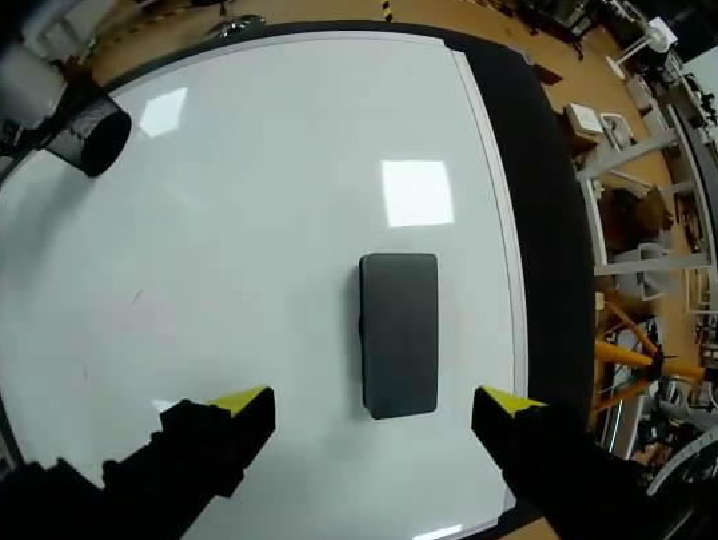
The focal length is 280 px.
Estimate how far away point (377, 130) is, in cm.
21.6
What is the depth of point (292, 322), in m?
0.20
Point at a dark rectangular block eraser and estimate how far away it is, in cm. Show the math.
Location: (397, 282)
Opposite edges: (399, 254), (399, 416)
Span in the image = 416 - 254 = 162 px
True span: about 10.7 cm
Distance = focal length * true span / span in the image = 280 * 10.7 / 162 = 18.5 cm
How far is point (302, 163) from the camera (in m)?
0.21
